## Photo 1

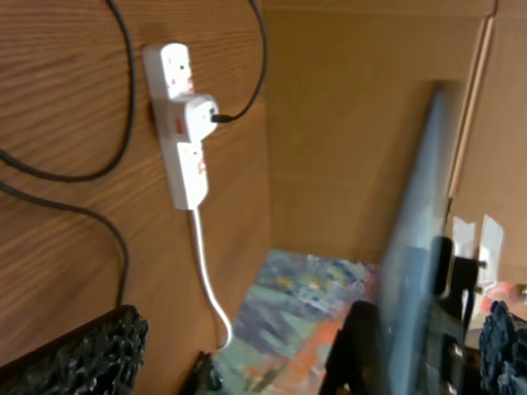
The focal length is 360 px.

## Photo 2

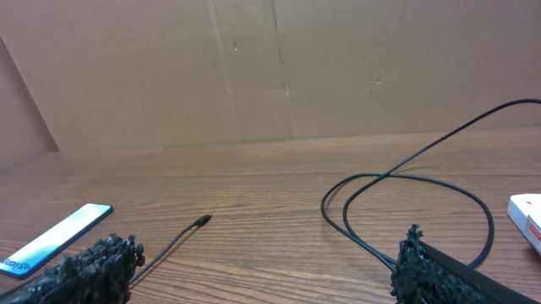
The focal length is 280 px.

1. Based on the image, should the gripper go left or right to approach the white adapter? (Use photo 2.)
right
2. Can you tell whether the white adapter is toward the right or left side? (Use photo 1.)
left
